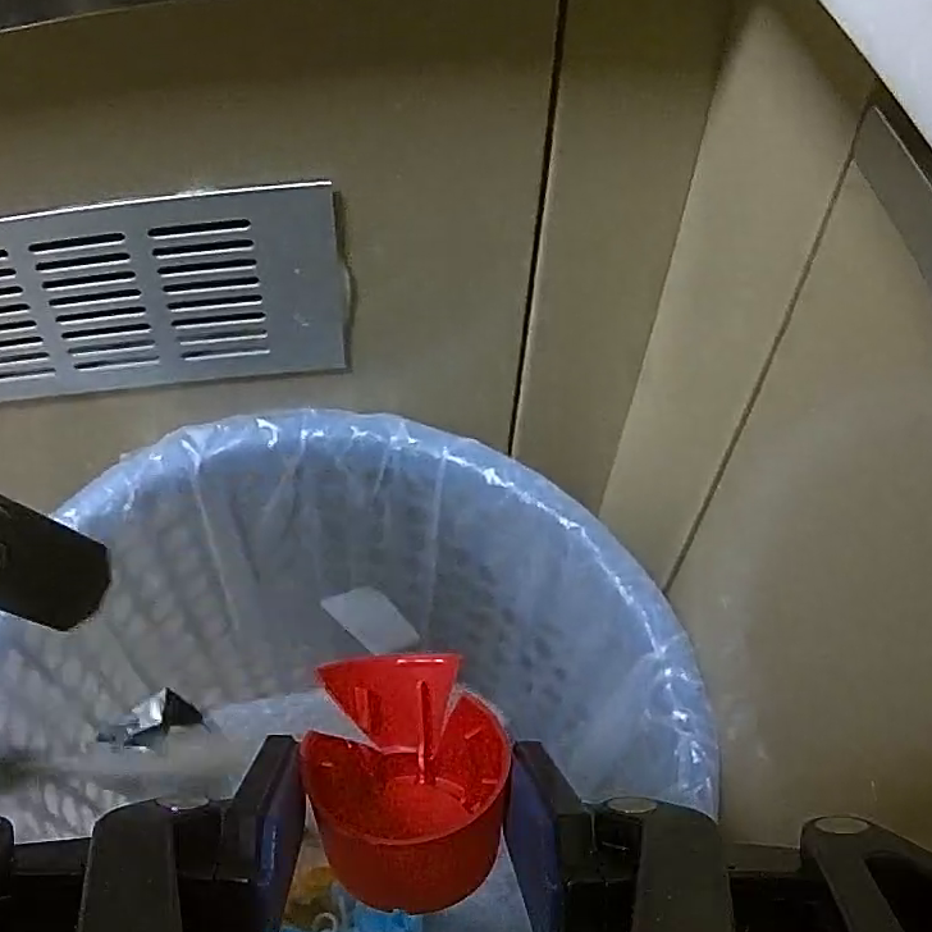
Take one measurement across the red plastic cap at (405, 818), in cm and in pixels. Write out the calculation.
Real size ~ 3.9 cm
Opposite edges: (405, 656), (405, 909)
Size in pixels = 909 - 656 = 253 px
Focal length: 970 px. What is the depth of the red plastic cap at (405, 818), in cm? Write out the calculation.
Depth = focal length * real size / size in pixels = 970 * 3.9 / 253 = 15.0 cm
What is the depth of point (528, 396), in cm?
33.8
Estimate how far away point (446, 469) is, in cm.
32.9
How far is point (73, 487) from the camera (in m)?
0.364
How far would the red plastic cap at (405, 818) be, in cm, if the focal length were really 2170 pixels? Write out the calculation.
Depth = focal length * real size / size in pixels = 2170 * 3.9 / 253 = 33.5 cm
